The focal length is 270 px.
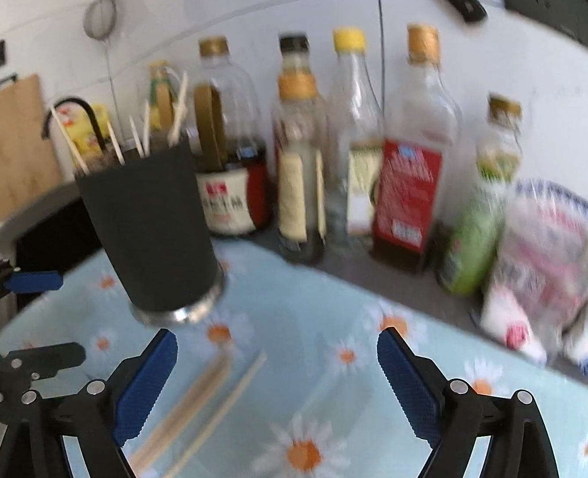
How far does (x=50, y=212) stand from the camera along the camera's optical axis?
0.515 metres

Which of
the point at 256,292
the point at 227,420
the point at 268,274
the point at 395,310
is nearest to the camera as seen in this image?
the point at 227,420

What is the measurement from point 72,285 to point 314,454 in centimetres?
36.7

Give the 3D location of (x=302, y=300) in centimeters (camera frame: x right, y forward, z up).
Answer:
(0.9, 25.9, -6.0)

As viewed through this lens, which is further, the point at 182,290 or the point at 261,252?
the point at 261,252

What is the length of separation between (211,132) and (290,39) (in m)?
0.135

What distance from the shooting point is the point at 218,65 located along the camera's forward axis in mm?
252

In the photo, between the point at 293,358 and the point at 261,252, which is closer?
the point at 293,358

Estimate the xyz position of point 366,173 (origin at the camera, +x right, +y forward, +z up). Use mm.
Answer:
(71, 253, 65)

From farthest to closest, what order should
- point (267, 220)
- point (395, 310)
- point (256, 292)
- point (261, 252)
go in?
1. point (267, 220)
2. point (261, 252)
3. point (256, 292)
4. point (395, 310)

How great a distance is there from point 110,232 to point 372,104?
258 millimetres

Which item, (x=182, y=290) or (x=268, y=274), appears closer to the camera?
(x=182, y=290)

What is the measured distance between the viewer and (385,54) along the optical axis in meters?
0.228

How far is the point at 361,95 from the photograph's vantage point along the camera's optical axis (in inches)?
8.84

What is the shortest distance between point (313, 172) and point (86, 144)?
695 mm

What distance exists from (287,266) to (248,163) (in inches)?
5.01

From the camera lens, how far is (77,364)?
0.112 meters

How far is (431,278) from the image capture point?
27.8cm

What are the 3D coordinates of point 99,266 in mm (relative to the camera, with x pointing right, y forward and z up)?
(-278, 313, -35)

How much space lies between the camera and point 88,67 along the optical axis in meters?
0.500

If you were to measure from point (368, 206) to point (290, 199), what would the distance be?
8.4 cm

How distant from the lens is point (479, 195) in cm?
19.8

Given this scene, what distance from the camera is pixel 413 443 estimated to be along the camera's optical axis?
0.137m
